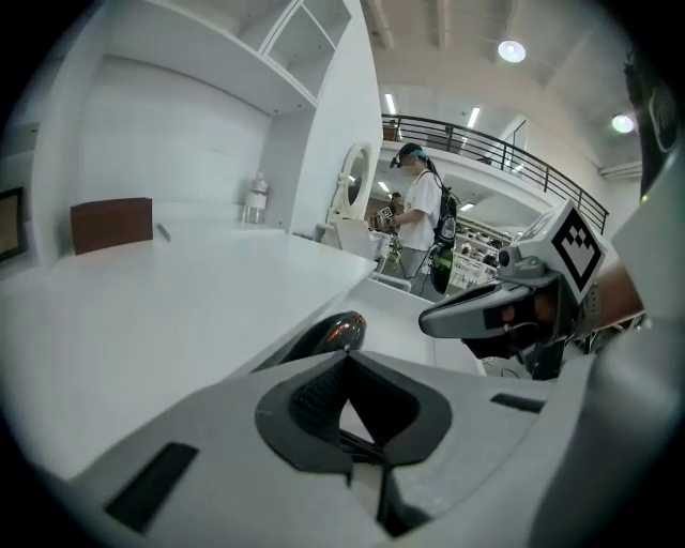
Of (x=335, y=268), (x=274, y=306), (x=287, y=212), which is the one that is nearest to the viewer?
(x=274, y=306)

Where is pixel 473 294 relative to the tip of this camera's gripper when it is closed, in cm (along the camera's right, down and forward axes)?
(13.4, -3.0, 3.9)

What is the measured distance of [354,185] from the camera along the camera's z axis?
1.633 metres

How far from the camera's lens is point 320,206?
1.163 meters

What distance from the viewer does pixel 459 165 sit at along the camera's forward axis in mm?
2744

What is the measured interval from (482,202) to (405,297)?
521.4cm

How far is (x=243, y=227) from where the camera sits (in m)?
0.500

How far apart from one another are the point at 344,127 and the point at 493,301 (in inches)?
57.91

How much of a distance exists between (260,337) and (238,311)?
4.7 centimetres

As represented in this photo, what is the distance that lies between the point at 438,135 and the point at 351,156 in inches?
143.78

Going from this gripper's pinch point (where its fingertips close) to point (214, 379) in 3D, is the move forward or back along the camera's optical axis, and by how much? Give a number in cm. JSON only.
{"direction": "back", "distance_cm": 2.7}

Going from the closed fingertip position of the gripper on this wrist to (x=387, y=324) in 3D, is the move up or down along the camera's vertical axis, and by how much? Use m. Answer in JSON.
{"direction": "down", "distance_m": 0.096}

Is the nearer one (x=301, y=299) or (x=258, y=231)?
(x=301, y=299)

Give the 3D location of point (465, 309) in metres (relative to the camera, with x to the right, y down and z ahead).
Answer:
(0.103, 0.031, 0.118)

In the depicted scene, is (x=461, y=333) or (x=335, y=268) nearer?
(x=461, y=333)

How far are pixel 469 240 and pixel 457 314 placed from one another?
4.171m

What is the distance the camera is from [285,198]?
58.9 cm

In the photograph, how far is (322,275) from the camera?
30.9 centimetres

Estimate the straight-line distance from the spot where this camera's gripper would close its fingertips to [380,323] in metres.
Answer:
0.358

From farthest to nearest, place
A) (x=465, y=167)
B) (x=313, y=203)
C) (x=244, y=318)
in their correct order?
(x=465, y=167) → (x=313, y=203) → (x=244, y=318)

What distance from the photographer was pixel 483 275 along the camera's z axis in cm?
319.1

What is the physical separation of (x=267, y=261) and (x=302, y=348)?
0.186m

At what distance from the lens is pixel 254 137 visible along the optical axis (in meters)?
0.511

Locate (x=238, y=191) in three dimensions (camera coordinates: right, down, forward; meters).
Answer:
(-0.447, -0.347, 0.568)

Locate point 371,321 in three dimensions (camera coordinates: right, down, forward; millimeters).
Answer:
(78, 138, 443)

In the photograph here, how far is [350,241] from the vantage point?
724mm
